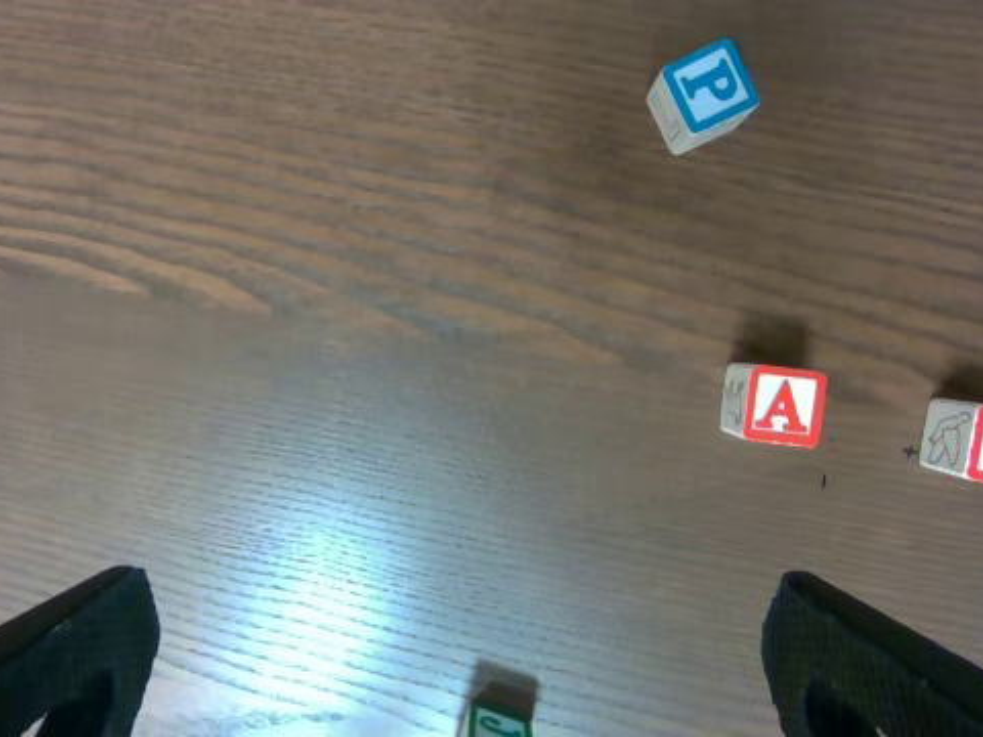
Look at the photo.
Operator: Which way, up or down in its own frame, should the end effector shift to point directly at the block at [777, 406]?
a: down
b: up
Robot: a: down
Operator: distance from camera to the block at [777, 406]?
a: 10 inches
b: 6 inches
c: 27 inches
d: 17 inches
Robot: a: 10 inches
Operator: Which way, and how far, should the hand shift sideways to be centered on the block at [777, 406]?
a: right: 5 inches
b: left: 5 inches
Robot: a: right: 5 inches
